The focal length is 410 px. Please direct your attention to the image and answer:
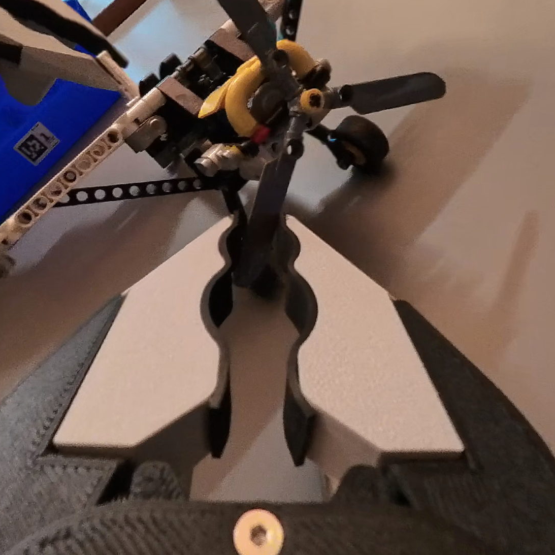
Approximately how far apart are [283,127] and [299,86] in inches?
0.63

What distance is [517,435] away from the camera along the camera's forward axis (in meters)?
0.069

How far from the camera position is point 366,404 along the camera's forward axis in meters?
0.072

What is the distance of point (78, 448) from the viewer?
0.210 feet

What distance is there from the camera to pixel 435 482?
0.204ft

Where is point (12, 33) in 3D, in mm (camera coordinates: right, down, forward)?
(-167, -154, 241)

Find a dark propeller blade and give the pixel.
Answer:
[267, 231]

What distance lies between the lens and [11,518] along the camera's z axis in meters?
0.056

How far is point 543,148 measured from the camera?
18.8 centimetres

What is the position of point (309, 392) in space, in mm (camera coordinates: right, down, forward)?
(5, 20, 74)

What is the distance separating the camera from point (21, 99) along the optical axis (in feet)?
0.938

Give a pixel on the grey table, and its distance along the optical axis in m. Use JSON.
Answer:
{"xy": [513, 136], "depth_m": 0.198}

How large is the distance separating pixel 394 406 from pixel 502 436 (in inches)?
0.66

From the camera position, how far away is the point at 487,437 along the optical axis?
0.225 feet
